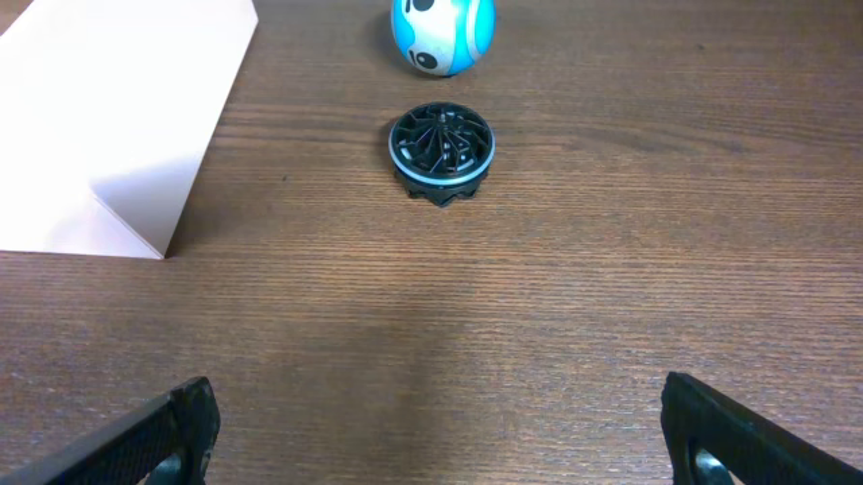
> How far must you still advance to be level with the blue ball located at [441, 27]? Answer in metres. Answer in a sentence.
The gripper's remaining advance to be level with the blue ball located at [441, 27] is 0.19 metres.
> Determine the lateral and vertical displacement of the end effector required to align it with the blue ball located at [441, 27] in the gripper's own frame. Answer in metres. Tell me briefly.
It's 0.01 metres to the right and 0.08 metres up.
